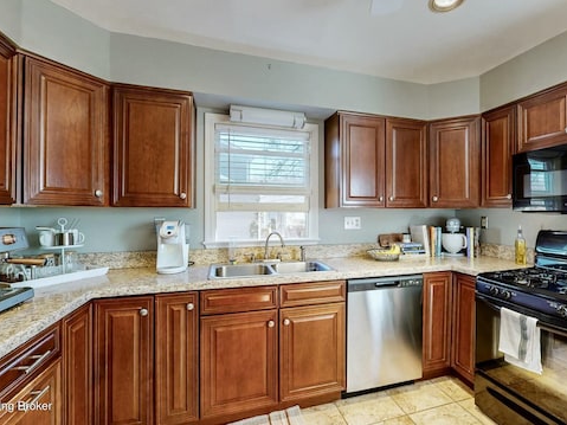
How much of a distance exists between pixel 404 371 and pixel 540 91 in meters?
2.26

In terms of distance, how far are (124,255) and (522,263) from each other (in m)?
3.09

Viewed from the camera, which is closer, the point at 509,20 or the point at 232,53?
the point at 509,20

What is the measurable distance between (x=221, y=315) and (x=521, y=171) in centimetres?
228

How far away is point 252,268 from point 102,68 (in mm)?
1692

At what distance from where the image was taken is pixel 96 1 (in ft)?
6.37

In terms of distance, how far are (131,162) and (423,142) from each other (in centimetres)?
232

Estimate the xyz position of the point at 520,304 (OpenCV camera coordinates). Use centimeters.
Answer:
(137, 53, 166)

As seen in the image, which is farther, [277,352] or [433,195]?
[433,195]

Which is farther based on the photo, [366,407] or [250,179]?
[250,179]

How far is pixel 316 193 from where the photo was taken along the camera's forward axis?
2.81 metres

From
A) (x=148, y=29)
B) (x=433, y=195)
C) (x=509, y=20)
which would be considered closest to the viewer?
(x=509, y=20)

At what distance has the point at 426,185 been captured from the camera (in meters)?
2.67

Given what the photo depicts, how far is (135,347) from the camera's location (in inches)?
74.3

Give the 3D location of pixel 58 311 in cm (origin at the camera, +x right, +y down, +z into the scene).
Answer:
(-96, 43, 148)

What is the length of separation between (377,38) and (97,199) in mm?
2153

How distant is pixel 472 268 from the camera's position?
217 centimetres

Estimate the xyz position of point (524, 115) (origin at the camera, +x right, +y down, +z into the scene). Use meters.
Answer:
(1.79, -0.72, 2.12)

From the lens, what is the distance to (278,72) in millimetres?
2408

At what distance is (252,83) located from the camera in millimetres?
2368

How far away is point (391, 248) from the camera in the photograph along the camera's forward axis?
2.68 m

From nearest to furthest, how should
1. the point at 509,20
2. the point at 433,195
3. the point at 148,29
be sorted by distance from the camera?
the point at 509,20 → the point at 148,29 → the point at 433,195

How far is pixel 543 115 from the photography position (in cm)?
198
